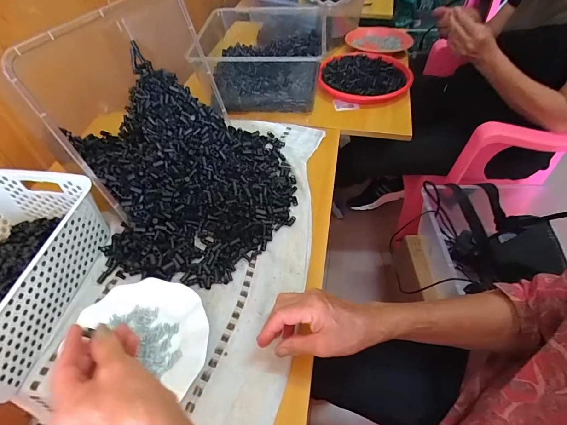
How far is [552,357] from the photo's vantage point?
1.003 ft

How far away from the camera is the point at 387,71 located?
0.860 metres

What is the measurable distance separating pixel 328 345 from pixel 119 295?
0.306m

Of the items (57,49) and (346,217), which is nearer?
(57,49)

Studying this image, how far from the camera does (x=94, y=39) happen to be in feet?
1.908

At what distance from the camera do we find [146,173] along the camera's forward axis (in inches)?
21.86

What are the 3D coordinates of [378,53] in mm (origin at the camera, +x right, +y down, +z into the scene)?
(269, -452, 931)

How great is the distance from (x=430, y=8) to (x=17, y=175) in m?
1.841

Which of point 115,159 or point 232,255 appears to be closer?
point 232,255

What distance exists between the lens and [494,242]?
0.767 metres

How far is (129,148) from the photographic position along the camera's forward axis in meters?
0.603

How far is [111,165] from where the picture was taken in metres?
0.550

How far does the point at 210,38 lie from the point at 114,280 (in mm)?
738

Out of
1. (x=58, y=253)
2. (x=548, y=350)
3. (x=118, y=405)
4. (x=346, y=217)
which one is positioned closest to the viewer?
(x=118, y=405)

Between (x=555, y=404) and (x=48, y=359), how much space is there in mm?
574

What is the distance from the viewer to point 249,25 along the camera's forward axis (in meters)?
1.097

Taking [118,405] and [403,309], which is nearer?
[118,405]

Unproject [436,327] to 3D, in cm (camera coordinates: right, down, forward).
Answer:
(18.2, 13.7, 39.0)

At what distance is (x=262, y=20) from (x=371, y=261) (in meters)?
0.850

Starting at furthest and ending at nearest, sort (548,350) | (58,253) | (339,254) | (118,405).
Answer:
(339,254)
(58,253)
(548,350)
(118,405)

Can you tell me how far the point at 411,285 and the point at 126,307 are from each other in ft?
2.676

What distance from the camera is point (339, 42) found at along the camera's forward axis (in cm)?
101.6

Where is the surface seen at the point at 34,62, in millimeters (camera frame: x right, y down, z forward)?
(-437, -264, 576)
